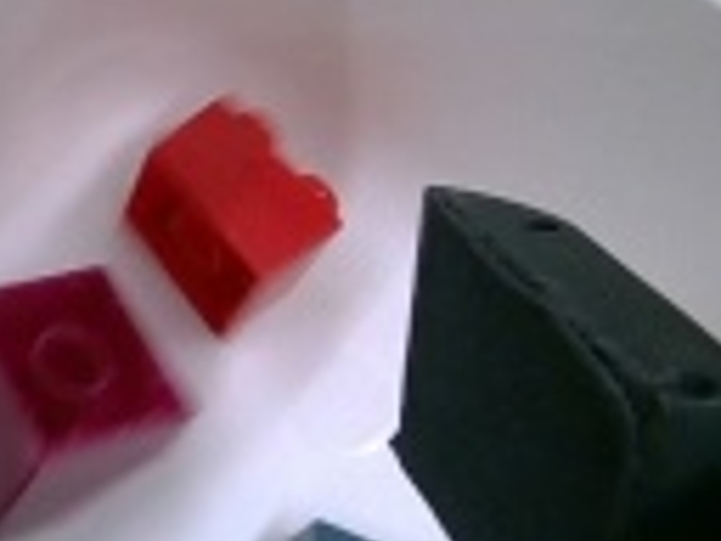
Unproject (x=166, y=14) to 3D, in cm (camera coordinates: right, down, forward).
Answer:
(-3.5, -4.6, 21.8)

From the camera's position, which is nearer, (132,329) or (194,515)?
(132,329)

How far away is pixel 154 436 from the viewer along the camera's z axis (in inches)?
8.03

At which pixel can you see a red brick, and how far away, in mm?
(239, 211), 220 mm

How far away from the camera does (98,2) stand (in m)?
0.206

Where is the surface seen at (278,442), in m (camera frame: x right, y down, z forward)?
(-0.016, 0.032, 0.231)

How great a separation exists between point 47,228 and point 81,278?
1.48 inches

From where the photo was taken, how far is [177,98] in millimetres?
240

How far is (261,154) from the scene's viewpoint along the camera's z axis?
0.743 ft

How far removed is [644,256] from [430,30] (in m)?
0.056

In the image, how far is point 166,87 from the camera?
0.237 meters

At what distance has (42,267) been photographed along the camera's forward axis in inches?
8.94

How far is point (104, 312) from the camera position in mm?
197

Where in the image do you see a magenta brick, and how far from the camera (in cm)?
[59, 391], 18.6 cm

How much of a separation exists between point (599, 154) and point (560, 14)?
0.094 feet

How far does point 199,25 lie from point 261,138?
24 mm

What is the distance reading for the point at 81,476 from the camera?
20.0 centimetres
